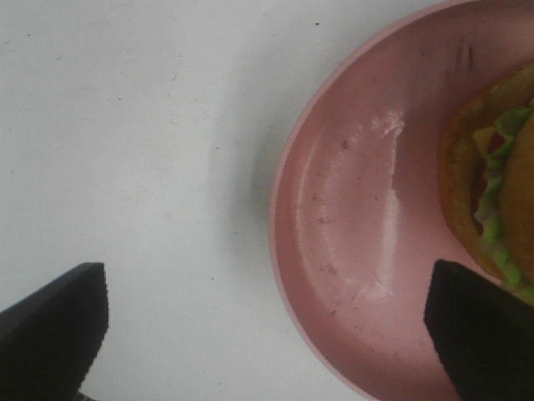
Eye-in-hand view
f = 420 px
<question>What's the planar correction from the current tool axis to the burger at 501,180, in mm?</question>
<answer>right 91 mm, then up 16 mm</answer>
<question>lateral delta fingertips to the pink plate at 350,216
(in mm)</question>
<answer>right 48 mm</answer>
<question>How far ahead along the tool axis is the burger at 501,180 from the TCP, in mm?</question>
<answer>approx. 48 mm</answer>
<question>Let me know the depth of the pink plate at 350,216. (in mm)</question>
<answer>approx. 229 mm</answer>
